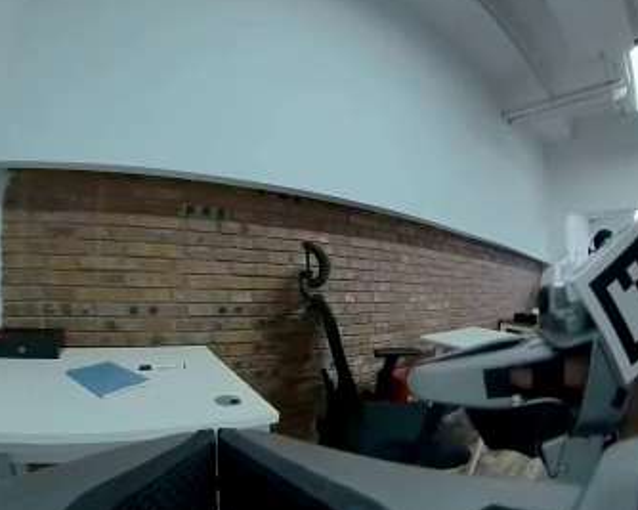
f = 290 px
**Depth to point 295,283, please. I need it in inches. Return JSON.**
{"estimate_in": 53.9}

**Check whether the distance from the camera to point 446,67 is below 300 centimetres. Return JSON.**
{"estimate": true}

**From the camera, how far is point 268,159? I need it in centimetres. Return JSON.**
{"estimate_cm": 114.7}

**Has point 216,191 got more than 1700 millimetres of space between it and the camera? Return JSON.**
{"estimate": false}

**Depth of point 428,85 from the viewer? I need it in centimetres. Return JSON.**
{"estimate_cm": 200.3}

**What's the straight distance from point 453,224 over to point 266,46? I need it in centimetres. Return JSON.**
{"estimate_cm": 155.5}

